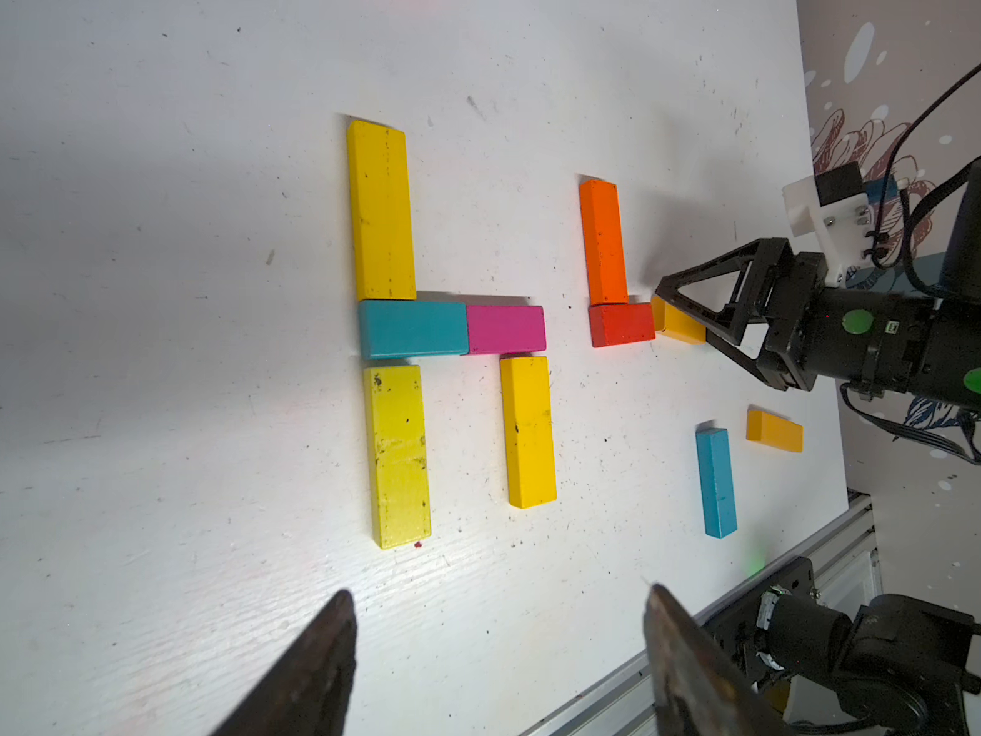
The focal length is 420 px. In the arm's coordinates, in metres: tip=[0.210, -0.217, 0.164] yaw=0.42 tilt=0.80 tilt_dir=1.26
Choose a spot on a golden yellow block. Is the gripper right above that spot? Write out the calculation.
Golden yellow block: at (521, 370)
Going straight down, the gripper lands at: (336, 497)
Offset right in the image ≈ 0.106 m
Offset up in the image ≈ 0.066 m
Image right, in the arm's axes = (cos(yaw), sin(yaw)) = (cos(0.42), sin(0.42)) = (0.913, 0.408)
Image up, in the arm's axes = (-sin(yaw), cos(yaw)) = (-0.408, 0.913)
Move = offset right × image right + offset up × image up = 0.106 × (0.913, 0.408) + 0.066 × (-0.408, 0.913) = (0.070, 0.104) m
Goal = tip + move = (0.210, -0.217) + (0.070, 0.104) = (0.280, -0.113) m
Distance to move = √(0.070² + 0.104²) = 0.125 m
Lined up (within 0.02 m)? 0.125 ≥ 0.02, so no
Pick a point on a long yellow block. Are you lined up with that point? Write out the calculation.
Long yellow block: at (392, 383)
Going straight down, the gripper lands at: (336, 497)
Offset right in the image ≈ 0.022 m
Offset up in the image ≈ 0.055 m
Image right, in the arm's axes = (cos(yaw), sin(yaw)) = (cos(0.42), sin(0.42)) = (0.913, 0.408)
Image up, in the arm's axes = (-sin(yaw), cos(yaw)) = (-0.408, 0.913)
Move = offset right × image right + offset up × image up = 0.022 × (0.913, 0.408) + 0.055 × (-0.408, 0.913) = (-0.002, 0.059) m
Goal = tip + move = (0.210, -0.217) + (-0.002, 0.059) = (0.208, -0.158) m
Distance to move = √((-0.002)² + 0.059²) = 0.059 m
Lined up (within 0.02 m)? 0.059 ≥ 0.02, so no
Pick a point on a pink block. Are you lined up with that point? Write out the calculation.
Pink block: at (505, 329)
Going straight down, the gripper lands at: (336, 497)
Offset right in the image ≈ 0.093 m
Offset up in the image ≈ 0.089 m
Image right, in the arm's axes = (cos(yaw), sin(yaw)) = (cos(0.42), sin(0.42)) = (0.913, 0.408)
Image up, in the arm's axes = (-sin(yaw), cos(yaw)) = (-0.408, 0.913)
Move = offset right × image right + offset up × image up = 0.093 × (0.913, 0.408) + 0.089 × (-0.408, 0.913) = (0.049, 0.119) m
Goal = tip + move = (0.210, -0.217) + (0.049, 0.119) = (0.259, -0.098) m
Distance to move = √(0.049² + 0.119²) = 0.129 m
Lined up (within 0.02 m)? 0.129 ≥ 0.02, so no
